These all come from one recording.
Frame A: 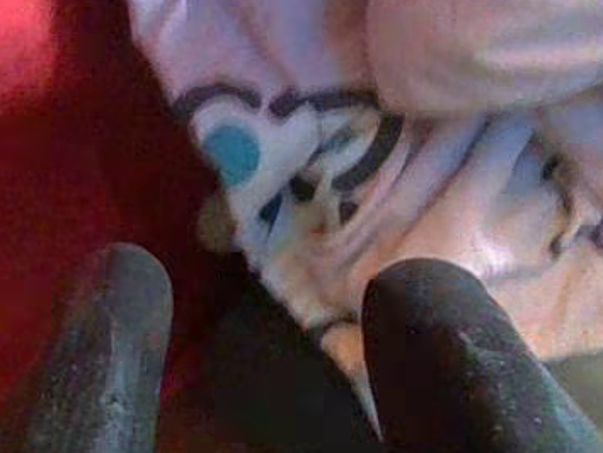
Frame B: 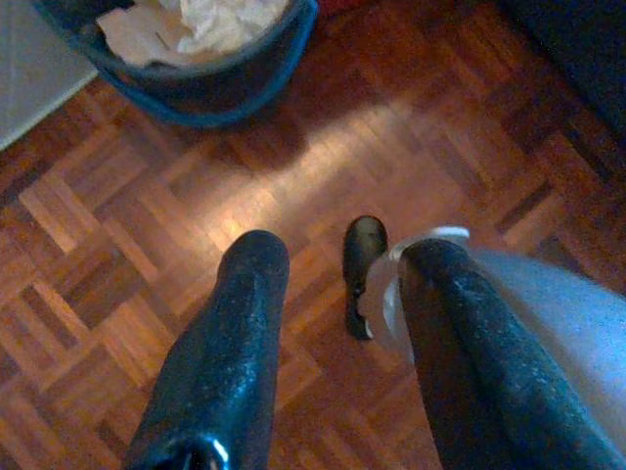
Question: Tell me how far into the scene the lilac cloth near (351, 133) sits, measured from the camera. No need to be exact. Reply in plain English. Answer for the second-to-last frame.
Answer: About 271 millimetres.

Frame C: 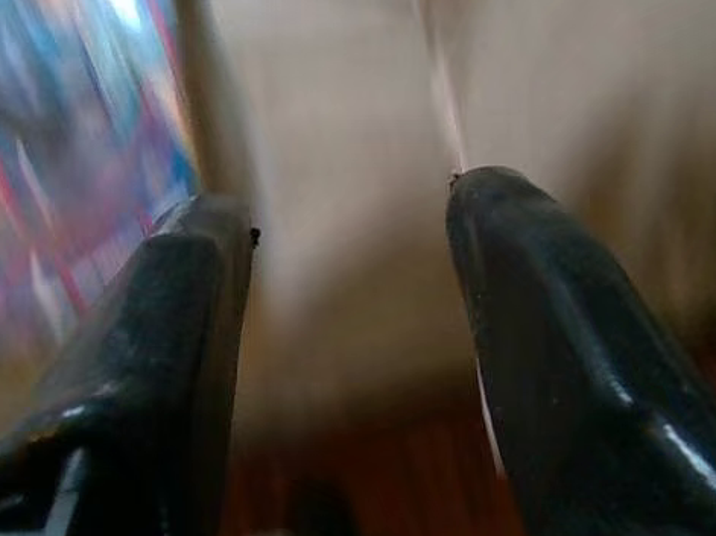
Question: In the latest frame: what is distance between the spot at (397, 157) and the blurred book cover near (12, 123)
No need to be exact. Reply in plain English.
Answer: It's about 177 millimetres.

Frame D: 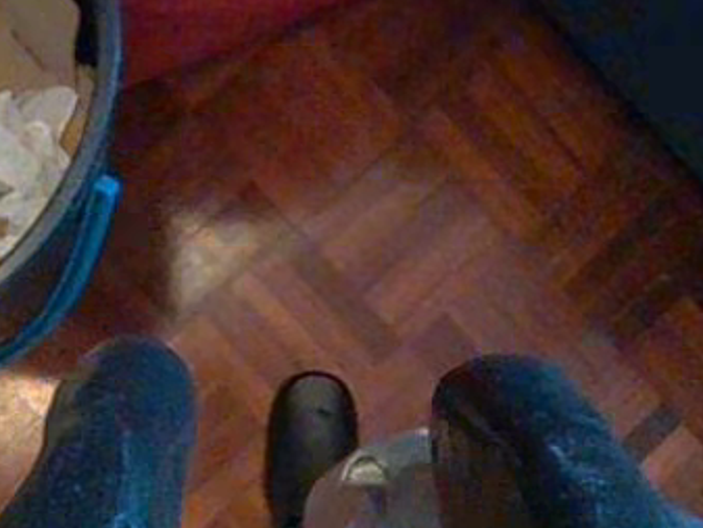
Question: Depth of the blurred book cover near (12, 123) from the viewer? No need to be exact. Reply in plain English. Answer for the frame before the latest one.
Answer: Estimated at 274 millimetres.

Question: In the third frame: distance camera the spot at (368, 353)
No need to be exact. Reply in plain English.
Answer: Maybe 269 millimetres.

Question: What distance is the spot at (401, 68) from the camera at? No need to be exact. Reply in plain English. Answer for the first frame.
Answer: 227 millimetres.

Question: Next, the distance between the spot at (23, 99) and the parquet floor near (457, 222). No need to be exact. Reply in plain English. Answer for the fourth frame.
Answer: Roughly 342 millimetres in a straight line.

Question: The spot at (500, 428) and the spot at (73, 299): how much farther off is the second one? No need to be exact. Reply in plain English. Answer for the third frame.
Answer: Depth difference is 176 millimetres.

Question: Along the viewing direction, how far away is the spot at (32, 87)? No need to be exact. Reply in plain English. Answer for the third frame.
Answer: 276 millimetres, roughly.

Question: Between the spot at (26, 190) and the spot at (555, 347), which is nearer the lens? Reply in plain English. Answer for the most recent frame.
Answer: The spot at (26, 190) is in front.

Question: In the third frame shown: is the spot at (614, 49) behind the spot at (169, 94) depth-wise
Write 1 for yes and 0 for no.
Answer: 0

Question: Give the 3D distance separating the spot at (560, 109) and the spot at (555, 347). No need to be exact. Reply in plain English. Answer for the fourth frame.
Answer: 187 millimetres

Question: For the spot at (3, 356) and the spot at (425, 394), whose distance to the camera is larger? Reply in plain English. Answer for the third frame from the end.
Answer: The farther one is the spot at (3, 356).

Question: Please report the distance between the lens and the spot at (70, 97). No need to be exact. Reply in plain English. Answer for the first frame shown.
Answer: About 274 millimetres.

